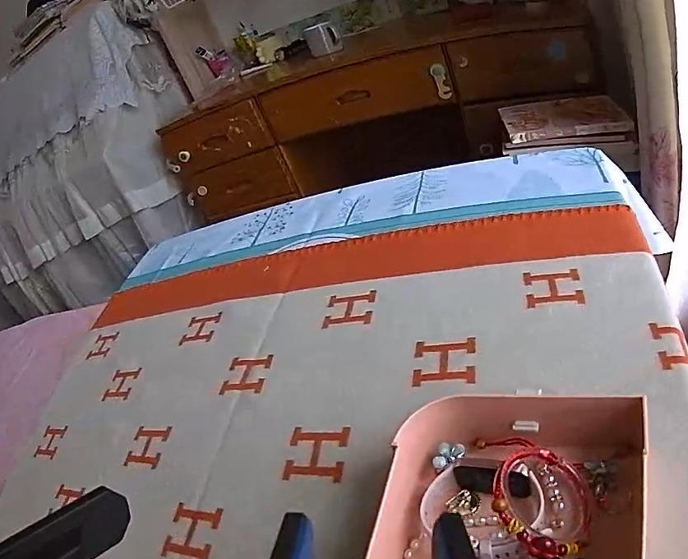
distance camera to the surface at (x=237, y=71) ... 1618 millimeters
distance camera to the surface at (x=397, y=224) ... 538 millimeters
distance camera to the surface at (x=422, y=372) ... 352 millimeters
